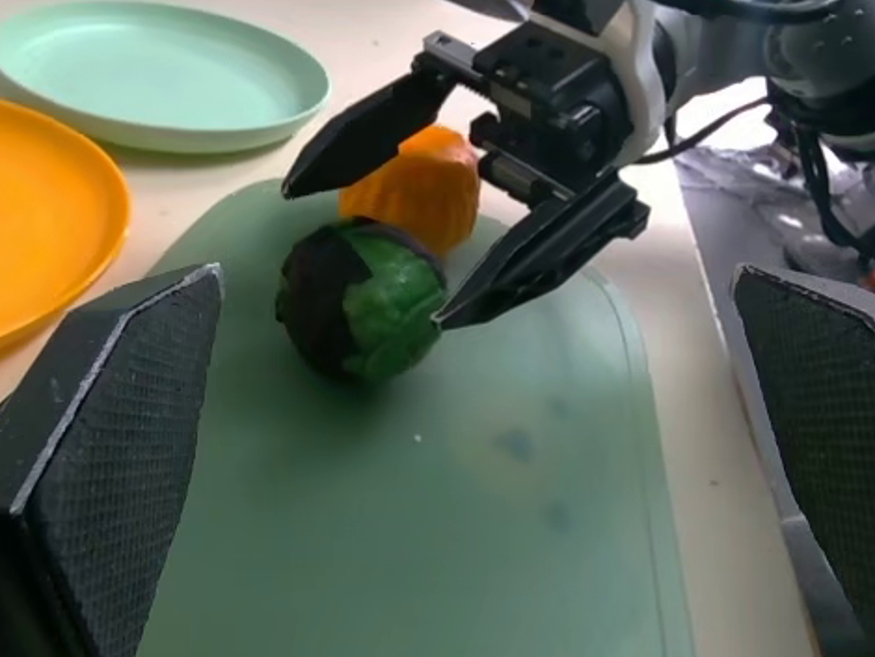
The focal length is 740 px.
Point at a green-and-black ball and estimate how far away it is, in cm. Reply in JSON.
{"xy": [363, 289], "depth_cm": 23.6}
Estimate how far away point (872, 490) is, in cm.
7.0
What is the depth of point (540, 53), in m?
0.246
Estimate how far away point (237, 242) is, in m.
0.327
